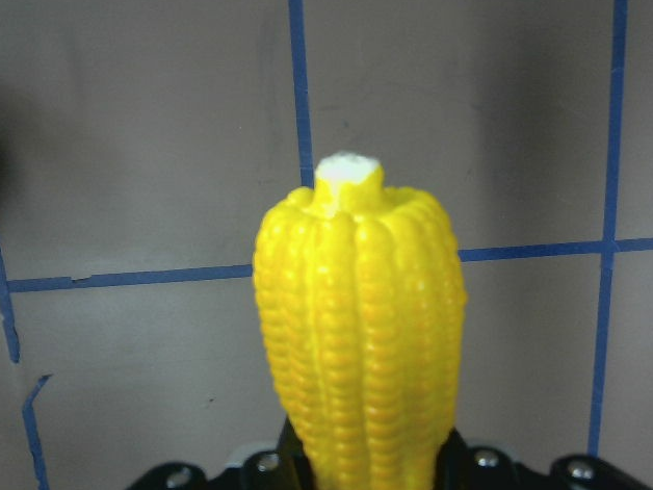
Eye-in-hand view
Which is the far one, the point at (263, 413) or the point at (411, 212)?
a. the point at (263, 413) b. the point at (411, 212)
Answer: a
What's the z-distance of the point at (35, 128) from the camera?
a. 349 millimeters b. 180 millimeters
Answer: a
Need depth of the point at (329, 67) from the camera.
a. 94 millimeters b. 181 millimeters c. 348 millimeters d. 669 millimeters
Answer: c
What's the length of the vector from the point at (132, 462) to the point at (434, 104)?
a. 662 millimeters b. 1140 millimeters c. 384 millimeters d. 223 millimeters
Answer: c
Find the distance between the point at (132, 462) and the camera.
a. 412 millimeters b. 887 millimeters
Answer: a
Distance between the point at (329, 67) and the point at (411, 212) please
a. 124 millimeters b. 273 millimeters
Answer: b
